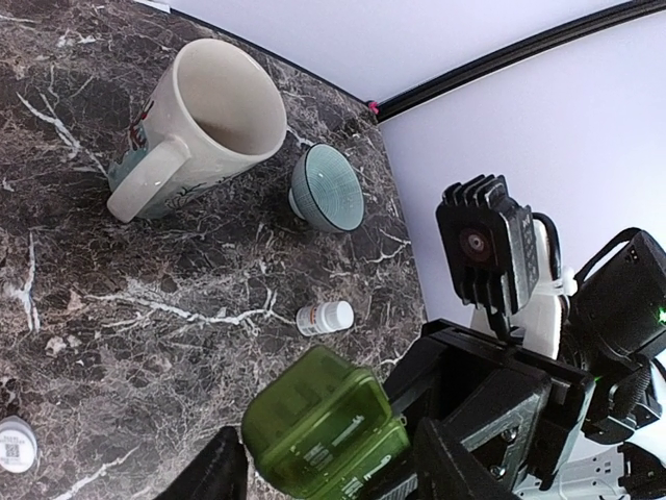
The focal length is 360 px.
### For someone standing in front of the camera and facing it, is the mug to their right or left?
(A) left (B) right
B

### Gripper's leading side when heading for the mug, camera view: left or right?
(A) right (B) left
B

